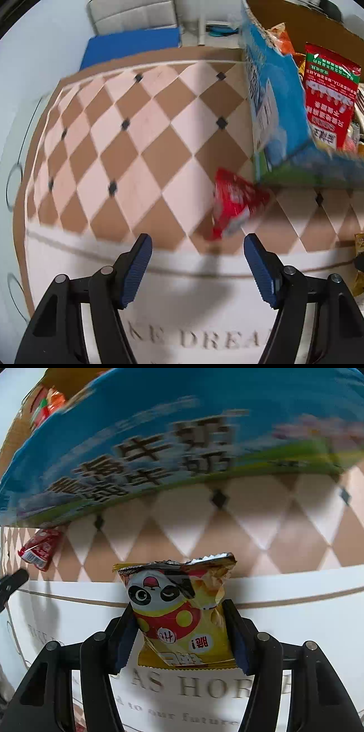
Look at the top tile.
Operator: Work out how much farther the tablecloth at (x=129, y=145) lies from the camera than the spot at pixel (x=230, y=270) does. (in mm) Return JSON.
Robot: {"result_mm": 48}
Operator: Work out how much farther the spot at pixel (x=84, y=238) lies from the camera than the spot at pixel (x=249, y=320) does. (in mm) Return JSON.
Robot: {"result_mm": 51}
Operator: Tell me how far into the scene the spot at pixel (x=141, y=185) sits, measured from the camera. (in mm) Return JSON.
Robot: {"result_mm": 180}
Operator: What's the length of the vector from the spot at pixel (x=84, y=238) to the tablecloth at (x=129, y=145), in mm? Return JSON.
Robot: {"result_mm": 121}
